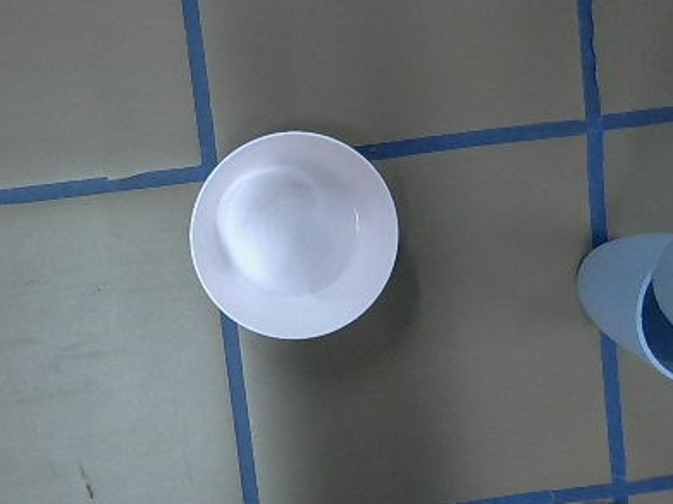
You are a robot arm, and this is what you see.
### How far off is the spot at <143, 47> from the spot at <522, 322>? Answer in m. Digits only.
0.292

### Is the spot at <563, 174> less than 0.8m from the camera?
Yes

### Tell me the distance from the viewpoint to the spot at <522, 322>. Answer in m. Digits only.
0.520

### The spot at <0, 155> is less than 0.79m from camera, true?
Yes

